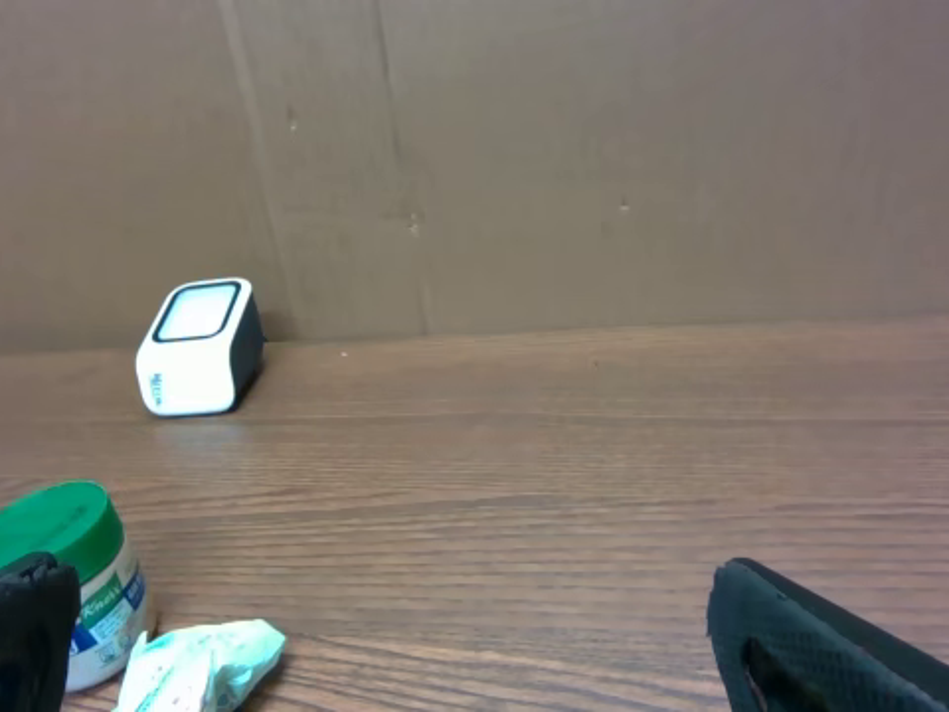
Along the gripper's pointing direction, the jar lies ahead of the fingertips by 174 mm.
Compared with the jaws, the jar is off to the left.
